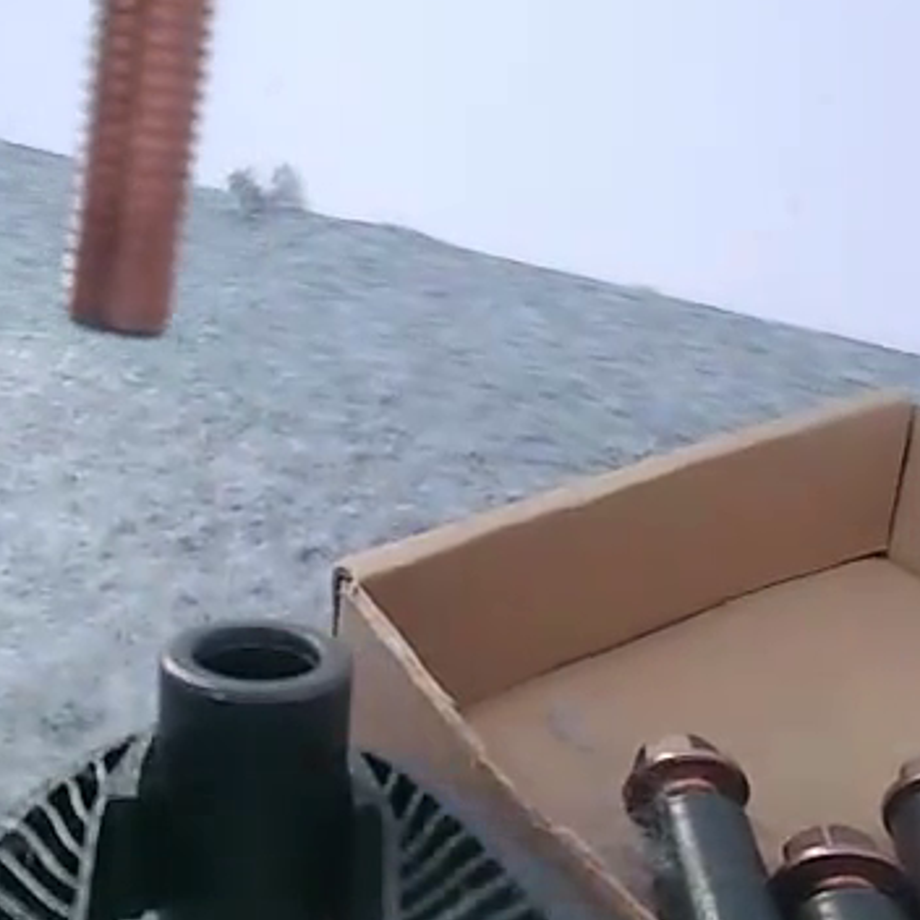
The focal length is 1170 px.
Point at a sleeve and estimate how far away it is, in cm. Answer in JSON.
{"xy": [249, 720], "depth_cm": 11.6}
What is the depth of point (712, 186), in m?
0.408
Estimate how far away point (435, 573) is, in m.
0.223
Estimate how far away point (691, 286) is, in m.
0.425
